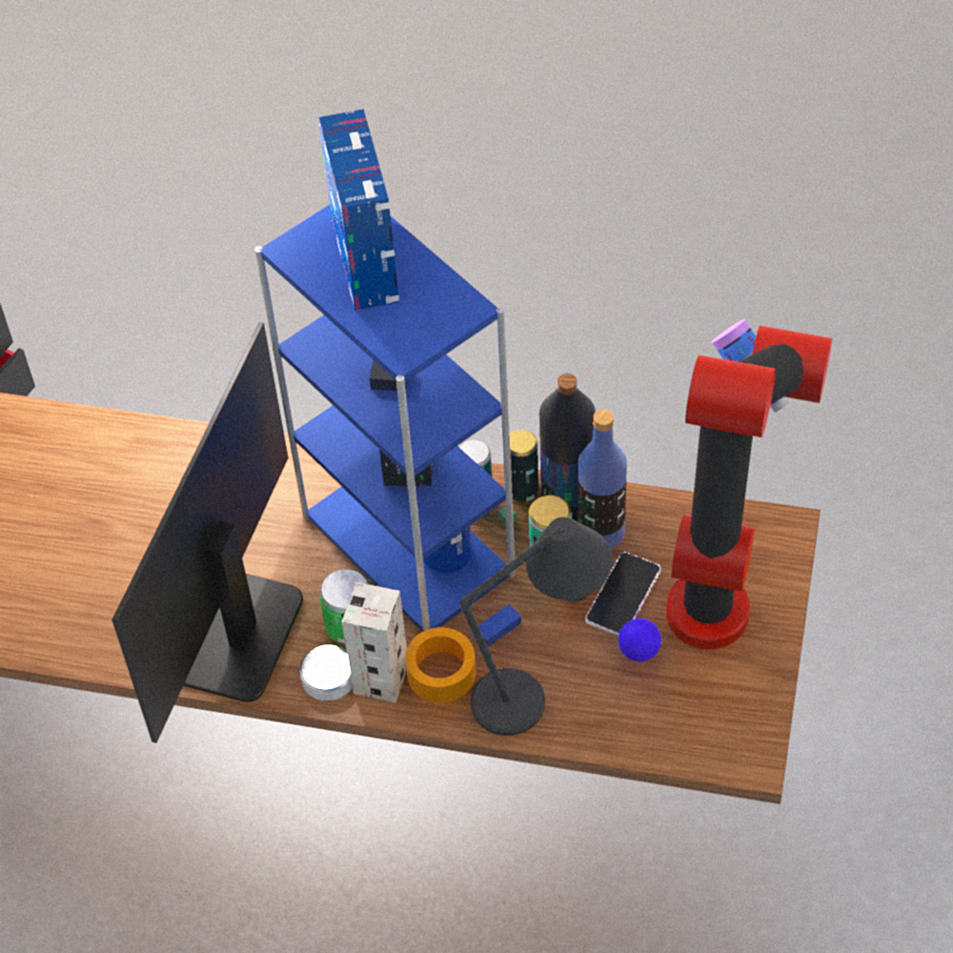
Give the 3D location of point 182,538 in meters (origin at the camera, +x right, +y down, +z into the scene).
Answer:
(-0.417, 0.089, 3.027)

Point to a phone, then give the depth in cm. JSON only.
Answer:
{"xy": [622, 593], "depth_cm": 338.0}

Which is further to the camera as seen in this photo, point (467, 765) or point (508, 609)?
point (467, 765)

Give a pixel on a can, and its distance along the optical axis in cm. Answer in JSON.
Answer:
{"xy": [524, 465], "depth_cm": 341.6}

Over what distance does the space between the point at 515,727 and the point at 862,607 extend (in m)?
1.231

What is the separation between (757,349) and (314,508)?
2.672 ft

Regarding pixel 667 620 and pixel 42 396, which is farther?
pixel 42 396

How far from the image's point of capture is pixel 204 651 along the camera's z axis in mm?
3343

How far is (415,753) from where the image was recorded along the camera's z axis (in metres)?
4.077

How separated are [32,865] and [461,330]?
1.640m

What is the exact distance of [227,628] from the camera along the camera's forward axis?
3.300 m

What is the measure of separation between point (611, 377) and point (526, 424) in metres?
0.221

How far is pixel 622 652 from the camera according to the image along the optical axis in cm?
329.0

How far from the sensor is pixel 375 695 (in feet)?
10.773

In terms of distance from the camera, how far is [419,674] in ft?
10.693

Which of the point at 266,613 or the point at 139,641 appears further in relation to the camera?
the point at 266,613

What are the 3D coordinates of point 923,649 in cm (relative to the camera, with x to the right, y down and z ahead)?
(87.5, 33.8, 417.0)

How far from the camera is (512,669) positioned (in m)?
3.293

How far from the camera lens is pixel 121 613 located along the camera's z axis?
9.391ft
